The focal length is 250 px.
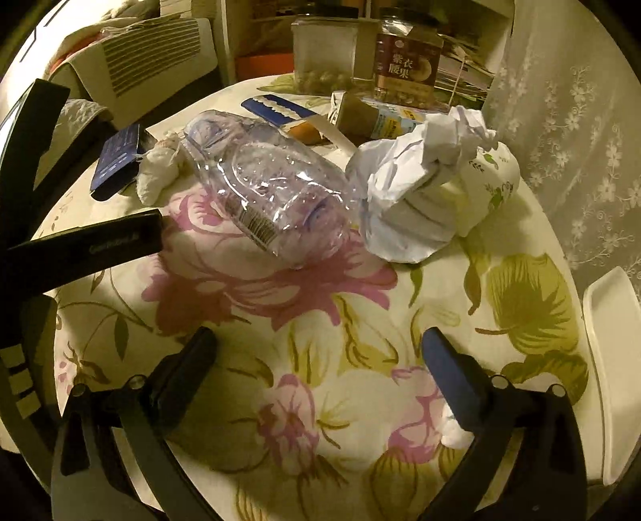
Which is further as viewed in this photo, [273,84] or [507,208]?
[273,84]

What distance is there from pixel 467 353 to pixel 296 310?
0.303 feet

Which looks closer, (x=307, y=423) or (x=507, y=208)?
(x=307, y=423)

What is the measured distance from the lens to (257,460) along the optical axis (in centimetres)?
7.7

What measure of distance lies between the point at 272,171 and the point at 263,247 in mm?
40

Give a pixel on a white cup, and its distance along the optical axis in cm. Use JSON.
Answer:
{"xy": [493, 184], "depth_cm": 12.8}

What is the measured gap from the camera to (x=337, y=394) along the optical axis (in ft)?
0.316

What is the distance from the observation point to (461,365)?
7.6cm

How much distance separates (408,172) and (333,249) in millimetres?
60

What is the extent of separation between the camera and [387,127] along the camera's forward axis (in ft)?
0.551

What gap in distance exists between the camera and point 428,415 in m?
0.089

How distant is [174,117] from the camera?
33.7 centimetres

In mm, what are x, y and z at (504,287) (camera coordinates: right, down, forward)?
(119, 16, 128)

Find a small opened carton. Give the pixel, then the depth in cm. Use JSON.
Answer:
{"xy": [361, 114], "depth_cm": 16.3}

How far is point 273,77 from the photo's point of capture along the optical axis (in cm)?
38.7

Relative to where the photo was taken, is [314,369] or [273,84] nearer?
[314,369]

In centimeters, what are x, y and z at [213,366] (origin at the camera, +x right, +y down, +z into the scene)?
(-5.1, 4.9, 10.1)

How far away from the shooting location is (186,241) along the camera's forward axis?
0.146 metres

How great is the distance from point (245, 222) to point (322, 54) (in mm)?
350
